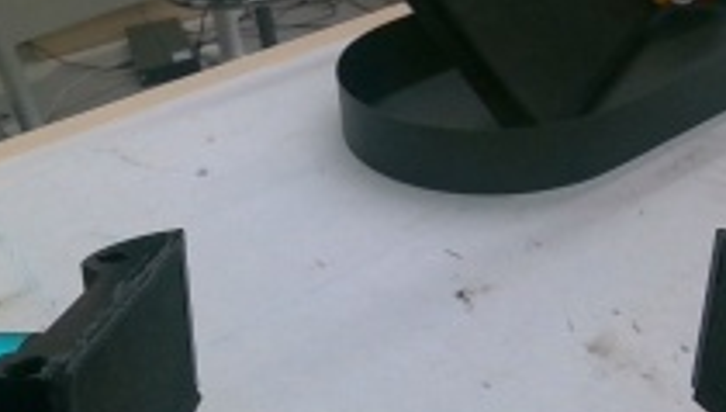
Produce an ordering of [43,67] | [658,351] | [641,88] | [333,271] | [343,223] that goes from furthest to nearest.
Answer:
[43,67] > [641,88] > [343,223] > [333,271] > [658,351]

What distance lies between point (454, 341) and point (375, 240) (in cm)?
6.7

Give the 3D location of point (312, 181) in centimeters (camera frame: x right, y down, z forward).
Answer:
(-2.2, -1.0, 34.5)

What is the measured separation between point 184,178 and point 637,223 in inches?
8.06

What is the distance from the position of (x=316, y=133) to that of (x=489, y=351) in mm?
180

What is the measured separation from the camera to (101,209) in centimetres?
34.7

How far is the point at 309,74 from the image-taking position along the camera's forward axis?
45.5cm

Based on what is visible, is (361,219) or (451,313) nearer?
(451,313)

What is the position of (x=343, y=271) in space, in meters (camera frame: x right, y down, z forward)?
(-0.007, 0.025, 0.284)

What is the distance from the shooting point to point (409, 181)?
1.084 feet

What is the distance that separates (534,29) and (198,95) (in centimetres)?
19.6

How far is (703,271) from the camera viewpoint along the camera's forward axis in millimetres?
261

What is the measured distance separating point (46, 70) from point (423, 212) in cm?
229.1

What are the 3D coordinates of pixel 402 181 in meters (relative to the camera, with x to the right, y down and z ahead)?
(0.018, -0.010, 0.333)

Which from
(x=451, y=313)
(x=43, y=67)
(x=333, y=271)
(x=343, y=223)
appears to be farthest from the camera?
(x=43, y=67)

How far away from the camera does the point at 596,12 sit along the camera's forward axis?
0.41m

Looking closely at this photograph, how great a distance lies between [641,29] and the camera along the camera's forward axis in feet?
1.44

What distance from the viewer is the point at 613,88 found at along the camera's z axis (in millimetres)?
393

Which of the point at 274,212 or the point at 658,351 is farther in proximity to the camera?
the point at 274,212

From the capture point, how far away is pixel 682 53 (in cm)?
42.0

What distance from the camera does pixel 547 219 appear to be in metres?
0.30

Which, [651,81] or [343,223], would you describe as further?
[651,81]
